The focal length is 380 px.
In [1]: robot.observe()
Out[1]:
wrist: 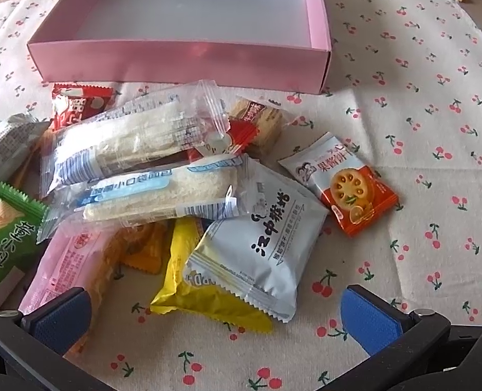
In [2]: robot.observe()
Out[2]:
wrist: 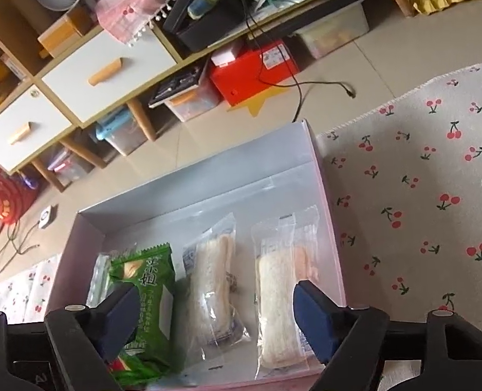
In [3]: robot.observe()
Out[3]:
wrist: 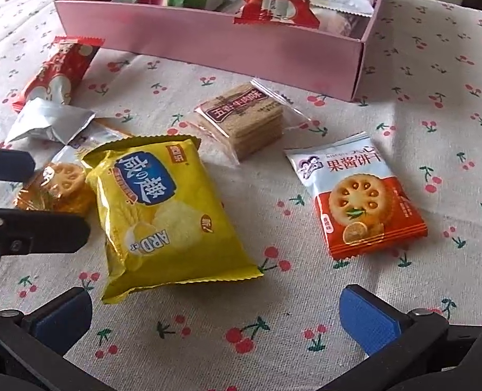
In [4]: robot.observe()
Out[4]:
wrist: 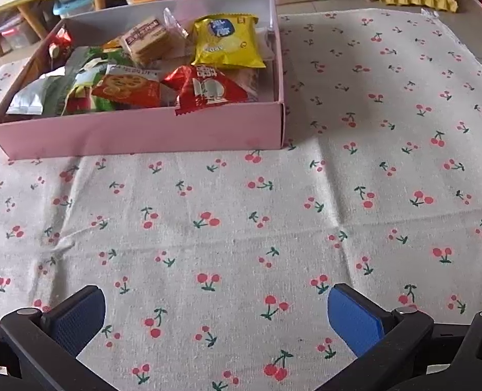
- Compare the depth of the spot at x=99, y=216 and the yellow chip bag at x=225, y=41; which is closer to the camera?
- The spot at x=99, y=216.
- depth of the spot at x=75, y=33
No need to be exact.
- About 400 millimetres.
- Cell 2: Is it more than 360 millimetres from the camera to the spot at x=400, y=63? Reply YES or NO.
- YES.
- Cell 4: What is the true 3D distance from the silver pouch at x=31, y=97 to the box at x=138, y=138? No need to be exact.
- About 111 millimetres.
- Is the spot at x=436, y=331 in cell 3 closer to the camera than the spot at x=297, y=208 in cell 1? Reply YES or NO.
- YES.
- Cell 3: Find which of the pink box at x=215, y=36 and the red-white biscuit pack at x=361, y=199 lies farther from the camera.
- The pink box.
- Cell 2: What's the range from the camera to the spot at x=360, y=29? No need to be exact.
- About 972 millimetres.
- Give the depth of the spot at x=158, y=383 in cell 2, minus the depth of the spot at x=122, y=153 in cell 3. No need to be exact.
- 64 millimetres.
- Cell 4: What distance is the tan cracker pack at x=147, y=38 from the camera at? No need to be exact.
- About 305 millimetres.
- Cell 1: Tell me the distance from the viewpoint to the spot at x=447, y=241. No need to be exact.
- About 242 millimetres.
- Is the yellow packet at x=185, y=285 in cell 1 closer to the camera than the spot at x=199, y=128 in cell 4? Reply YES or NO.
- YES.
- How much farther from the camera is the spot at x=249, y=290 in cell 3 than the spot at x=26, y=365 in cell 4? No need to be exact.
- 94 millimetres.
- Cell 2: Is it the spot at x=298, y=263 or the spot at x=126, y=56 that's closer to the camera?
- The spot at x=298, y=263.
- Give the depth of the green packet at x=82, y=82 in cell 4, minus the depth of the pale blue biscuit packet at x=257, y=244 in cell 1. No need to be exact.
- 82 millimetres.
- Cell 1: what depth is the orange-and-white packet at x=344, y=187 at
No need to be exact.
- About 255 millimetres.
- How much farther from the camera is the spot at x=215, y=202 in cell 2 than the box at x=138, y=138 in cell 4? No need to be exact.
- 62 millimetres.
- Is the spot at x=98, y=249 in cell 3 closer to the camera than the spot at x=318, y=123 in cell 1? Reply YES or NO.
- YES.
